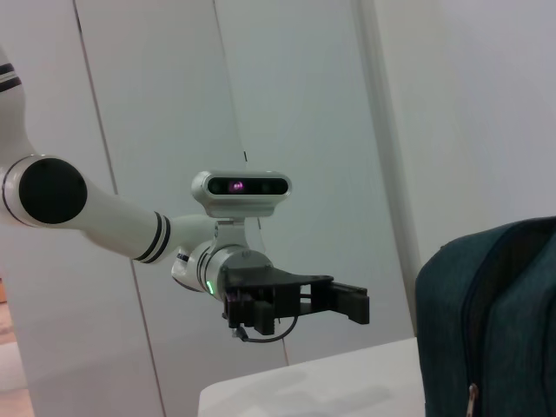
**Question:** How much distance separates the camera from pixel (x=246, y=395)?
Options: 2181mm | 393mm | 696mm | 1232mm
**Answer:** 696mm

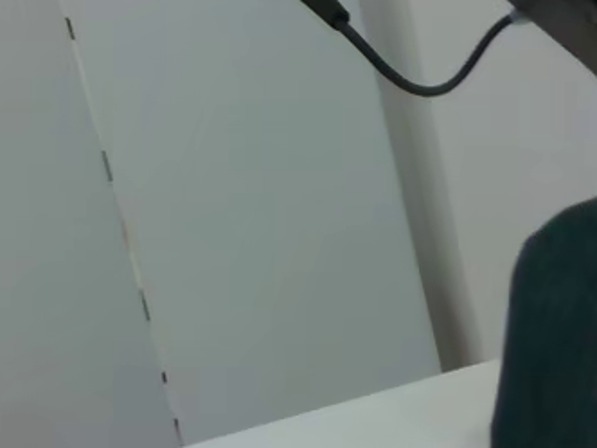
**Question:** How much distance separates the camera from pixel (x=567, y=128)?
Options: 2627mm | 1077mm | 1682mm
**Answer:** 1077mm

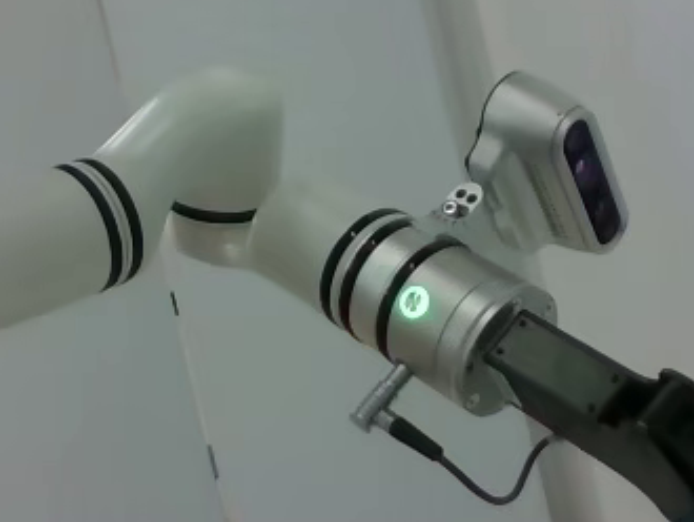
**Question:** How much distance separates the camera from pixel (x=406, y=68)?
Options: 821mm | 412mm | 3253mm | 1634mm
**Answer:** 1634mm

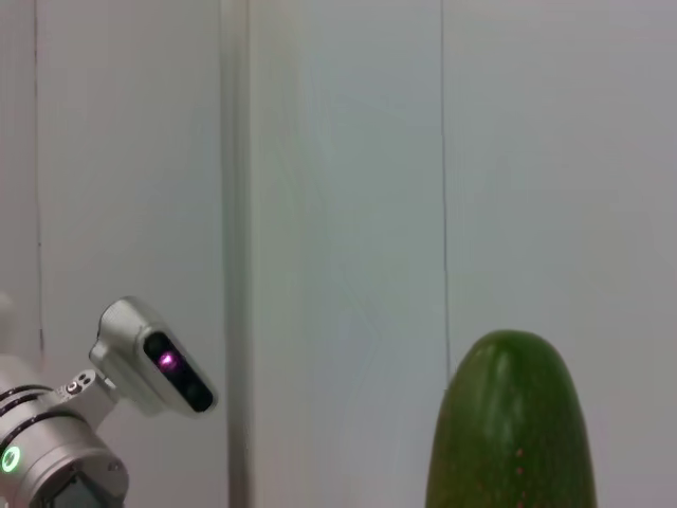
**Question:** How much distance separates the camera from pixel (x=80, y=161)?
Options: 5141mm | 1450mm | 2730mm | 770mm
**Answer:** 1450mm

